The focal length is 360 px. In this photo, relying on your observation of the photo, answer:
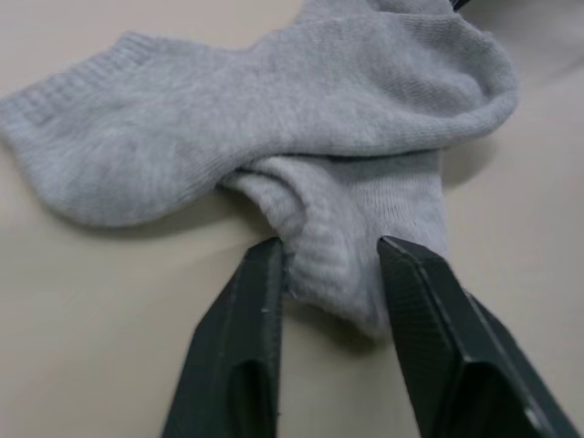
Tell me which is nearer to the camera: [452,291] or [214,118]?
[452,291]

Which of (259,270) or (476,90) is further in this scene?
(476,90)

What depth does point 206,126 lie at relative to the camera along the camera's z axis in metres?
0.099

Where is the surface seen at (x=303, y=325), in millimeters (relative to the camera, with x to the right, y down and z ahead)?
(3, 27, 89)

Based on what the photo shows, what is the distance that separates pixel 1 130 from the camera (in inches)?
3.99

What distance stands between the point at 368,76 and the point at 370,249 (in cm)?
7.1

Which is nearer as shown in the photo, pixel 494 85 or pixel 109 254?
pixel 109 254

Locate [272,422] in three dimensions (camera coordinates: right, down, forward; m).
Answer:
(-0.003, 0.036, 0.063)

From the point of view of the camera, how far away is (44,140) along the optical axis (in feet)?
0.331

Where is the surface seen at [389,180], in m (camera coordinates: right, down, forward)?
(0.033, -0.013, 0.120)

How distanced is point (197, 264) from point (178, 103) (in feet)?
0.157

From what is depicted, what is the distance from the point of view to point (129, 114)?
10.2 cm

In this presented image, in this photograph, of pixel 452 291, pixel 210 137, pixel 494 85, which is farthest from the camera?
pixel 494 85

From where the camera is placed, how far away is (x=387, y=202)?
116 mm

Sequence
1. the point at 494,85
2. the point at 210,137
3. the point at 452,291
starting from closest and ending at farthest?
the point at 452,291 < the point at 210,137 < the point at 494,85

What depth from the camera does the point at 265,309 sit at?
6.7 cm

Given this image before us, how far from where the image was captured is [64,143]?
0.328 ft

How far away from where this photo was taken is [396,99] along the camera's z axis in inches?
5.31

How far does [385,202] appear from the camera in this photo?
115 mm

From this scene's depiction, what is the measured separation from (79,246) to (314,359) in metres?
0.066

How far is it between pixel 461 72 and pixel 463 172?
0.156 ft

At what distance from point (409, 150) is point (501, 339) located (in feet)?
0.253

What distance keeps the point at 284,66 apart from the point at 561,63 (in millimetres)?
166
